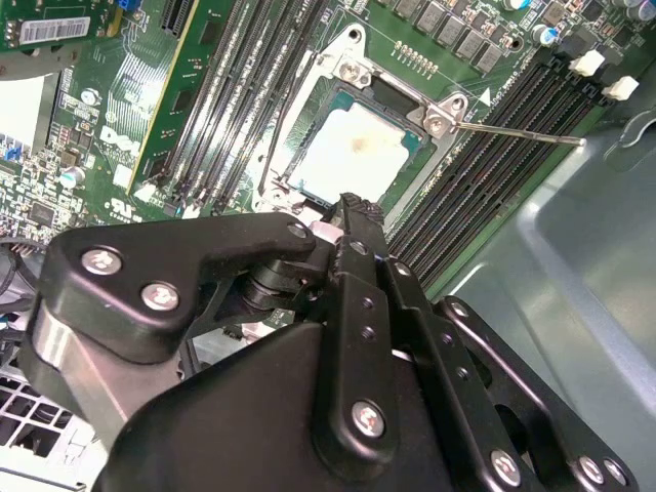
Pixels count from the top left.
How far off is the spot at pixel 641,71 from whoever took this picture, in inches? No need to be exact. Approximately 7 in.
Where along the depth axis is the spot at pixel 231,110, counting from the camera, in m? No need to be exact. Approximately 0.19 m.
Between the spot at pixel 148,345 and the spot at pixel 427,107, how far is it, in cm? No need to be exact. Approximately 16 cm.
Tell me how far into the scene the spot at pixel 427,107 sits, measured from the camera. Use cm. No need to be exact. Approximately 18 cm.
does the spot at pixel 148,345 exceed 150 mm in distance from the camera No.
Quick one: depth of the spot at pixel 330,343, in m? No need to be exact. Approximately 0.08 m.
